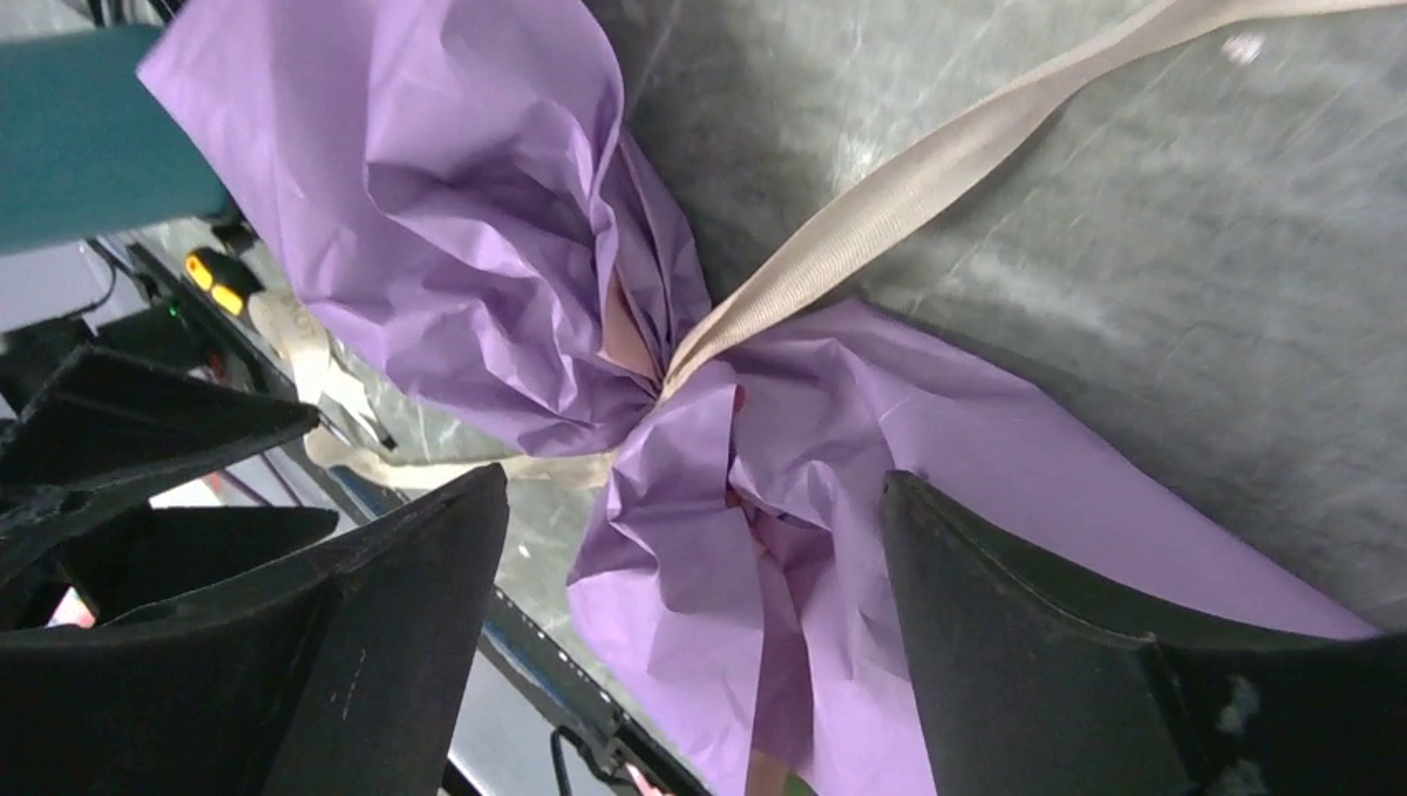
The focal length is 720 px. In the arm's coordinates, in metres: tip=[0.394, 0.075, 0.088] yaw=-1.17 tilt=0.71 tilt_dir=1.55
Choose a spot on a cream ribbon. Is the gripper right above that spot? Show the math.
Cream ribbon: pixel (916, 186)
Going straight down, the gripper lands at: (818, 380)
Offset right in the image: about 0.017 m
Offset up in the image: about 0.053 m
Image right, in the arm's axes = (cos(yaw), sin(yaw)) = (cos(-1.17), sin(-1.17)) = (0.390, -0.921)
Image up, in the arm's axes = (-sin(yaw), cos(yaw)) = (0.921, 0.390)
Move = offset right * image right + offset up * image up = 0.017 * (0.390, -0.921) + 0.053 * (0.921, 0.390) = (0.055, 0.005) m
Goal = tip + move = (0.394, 0.075) + (0.055, 0.005) = (0.449, 0.080) m
Distance to move = sqrt(0.055^2 + 0.005^2) = 0.055 m
Lined up (within 0.02 m)? 0.055 >= 0.02, so no
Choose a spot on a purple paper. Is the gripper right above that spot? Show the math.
Purple paper: pixel (402, 125)
Going straight down, the gripper lands at: (818, 380)
Offset right in the image: about -0.093 m
Offset up in the image: about 0.058 m
Image right, in the arm's axes = (cos(yaw), sin(yaw)) = (cos(-1.17), sin(-1.17)) = (0.390, -0.921)
Image up, in the arm's axes = (-sin(yaw), cos(yaw)) = (0.921, 0.390)
Move = offset right * image right + offset up * image up = -0.093 * (0.390, -0.921) + 0.058 * (0.921, 0.390) = (0.017, 0.108) m
Goal = tip + move = (0.394, 0.075) + (0.017, 0.108) = (0.411, 0.183) m
Distance to move = sqrt(0.017^2 + 0.108^2) = 0.109 m
Lined up (within 0.02 m)? 0.109 >= 0.02, so no
